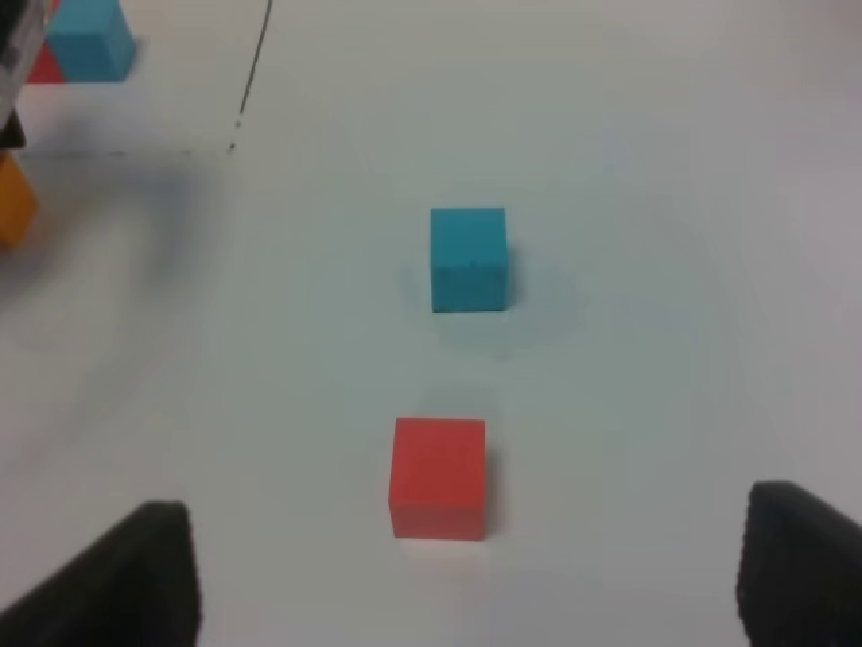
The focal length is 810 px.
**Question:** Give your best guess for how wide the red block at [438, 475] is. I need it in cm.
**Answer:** Approx. 4cm

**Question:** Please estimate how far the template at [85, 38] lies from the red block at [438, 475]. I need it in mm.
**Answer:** Approx. 377mm

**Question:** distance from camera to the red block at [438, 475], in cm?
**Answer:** Approx. 32cm

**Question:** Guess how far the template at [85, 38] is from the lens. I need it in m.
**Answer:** Approx. 0.52m

